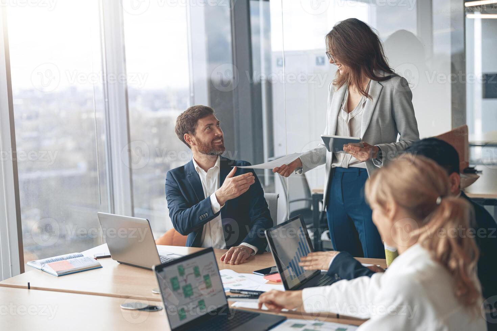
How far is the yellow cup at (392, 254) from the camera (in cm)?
171.2
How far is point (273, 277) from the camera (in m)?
1.816
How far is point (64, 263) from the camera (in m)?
2.178
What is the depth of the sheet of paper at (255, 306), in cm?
156.9
